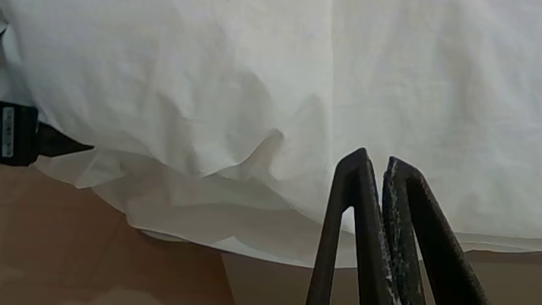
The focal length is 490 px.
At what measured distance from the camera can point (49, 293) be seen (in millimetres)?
923

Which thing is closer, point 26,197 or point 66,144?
point 66,144

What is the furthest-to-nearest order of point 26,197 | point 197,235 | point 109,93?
point 26,197 > point 197,235 > point 109,93

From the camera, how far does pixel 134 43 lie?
0.383 metres

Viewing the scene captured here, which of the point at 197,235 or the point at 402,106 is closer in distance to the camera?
the point at 402,106

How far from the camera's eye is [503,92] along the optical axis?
14.09 inches

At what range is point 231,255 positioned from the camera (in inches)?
27.09

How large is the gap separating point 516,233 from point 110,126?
0.344m

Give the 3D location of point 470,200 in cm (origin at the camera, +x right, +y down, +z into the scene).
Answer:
(16.1, 3.8, 37.6)

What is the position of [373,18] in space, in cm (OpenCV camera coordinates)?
(8.2, -10.5, 38.8)

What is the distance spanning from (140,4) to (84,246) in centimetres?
72.6

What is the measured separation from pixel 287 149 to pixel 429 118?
0.115 m

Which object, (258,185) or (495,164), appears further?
(258,185)

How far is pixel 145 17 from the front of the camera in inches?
15.07

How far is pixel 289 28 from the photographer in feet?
1.234

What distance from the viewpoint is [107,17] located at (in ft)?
1.280

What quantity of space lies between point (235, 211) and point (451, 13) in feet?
0.919

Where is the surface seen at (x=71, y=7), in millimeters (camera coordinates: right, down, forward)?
(-145, -106, 398)

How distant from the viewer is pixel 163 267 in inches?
36.74

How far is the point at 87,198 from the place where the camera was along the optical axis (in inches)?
42.77

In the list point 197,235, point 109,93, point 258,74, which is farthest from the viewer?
point 197,235

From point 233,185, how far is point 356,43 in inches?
5.99

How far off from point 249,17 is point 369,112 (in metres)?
0.115
